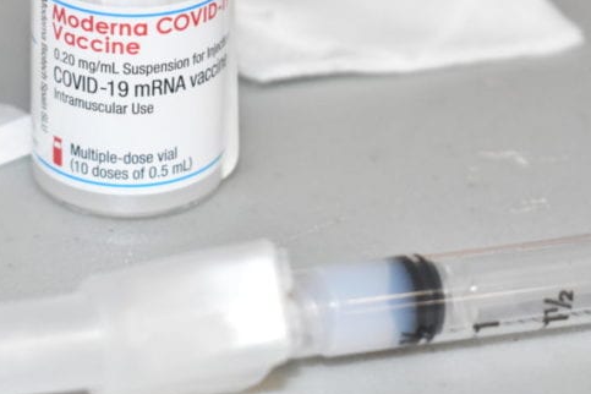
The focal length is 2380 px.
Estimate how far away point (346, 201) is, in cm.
28.1
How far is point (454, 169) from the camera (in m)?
0.288
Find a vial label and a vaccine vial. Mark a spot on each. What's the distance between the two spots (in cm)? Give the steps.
Vial label: pixel (129, 92), depth ≈ 26.7 cm
Vaccine vial: pixel (131, 12), depth ≈ 26.3 cm
Gap across the image ≈ 0.9 cm
Depth gap = 26.7 - 26.3 = 0.4 cm
Total distance = √(gap across the image² + depth gap²) = √(0.9² + 0.4²) = 1.0 cm
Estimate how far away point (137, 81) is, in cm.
26.7
